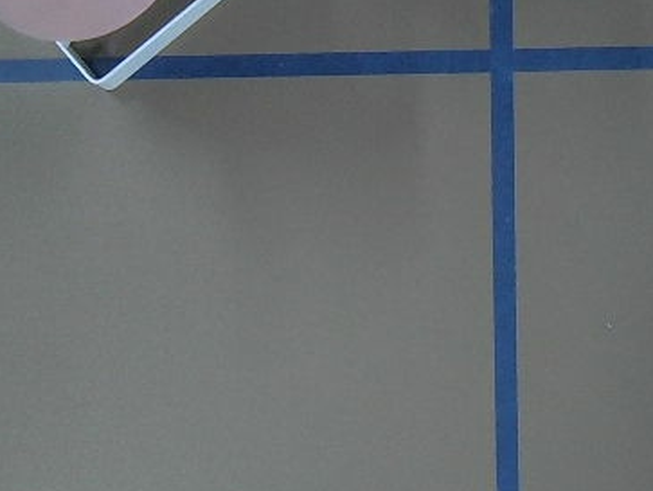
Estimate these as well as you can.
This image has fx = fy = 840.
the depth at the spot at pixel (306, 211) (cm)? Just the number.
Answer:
36.5
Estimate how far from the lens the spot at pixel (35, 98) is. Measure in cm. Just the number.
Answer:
37.8
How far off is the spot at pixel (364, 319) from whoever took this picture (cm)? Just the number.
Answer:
36.2
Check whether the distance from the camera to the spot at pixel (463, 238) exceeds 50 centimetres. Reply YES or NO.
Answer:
NO.
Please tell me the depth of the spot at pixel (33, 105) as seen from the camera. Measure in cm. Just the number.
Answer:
37.8
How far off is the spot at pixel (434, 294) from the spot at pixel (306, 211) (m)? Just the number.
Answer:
0.066
